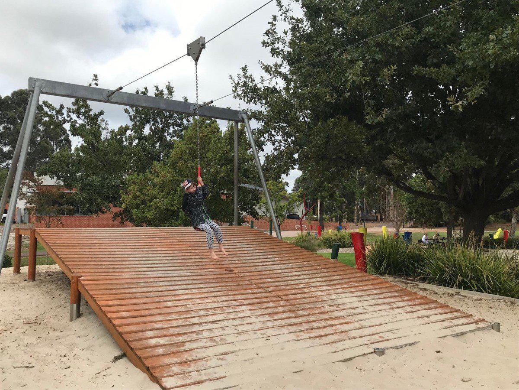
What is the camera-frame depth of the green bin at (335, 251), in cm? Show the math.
Edge pixels: (336, 242), (334, 259)
Real span parallel to the image plane ≈ 38.1 cm
Apparent span = √((336 − 334)² + (259 − 242)²) = 17 px
Focal length ≈ 410 px
Distance from the camera = focal length × real span / apparent span = 410 × 38.1 / 17 = 918.9 cm
